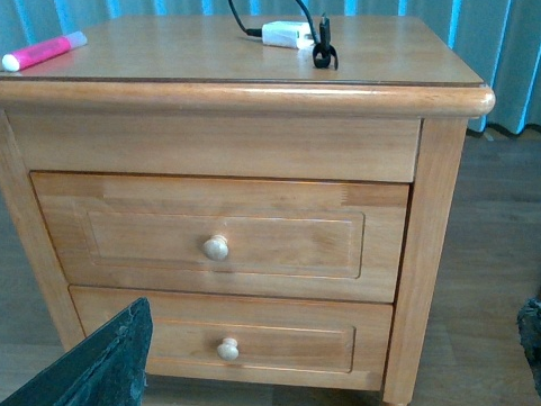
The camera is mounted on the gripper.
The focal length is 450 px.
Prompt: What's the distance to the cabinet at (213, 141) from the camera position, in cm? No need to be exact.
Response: roughly 40 centimetres

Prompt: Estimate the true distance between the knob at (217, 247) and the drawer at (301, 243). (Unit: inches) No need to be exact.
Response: roughly 3 inches

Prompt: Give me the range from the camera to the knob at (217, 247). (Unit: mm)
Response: roughly 446 millimetres

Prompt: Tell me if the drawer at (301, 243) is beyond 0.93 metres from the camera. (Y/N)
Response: N

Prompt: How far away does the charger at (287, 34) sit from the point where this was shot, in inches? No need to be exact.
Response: roughly 19 inches

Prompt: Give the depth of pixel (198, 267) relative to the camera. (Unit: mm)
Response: roughly 485 millimetres

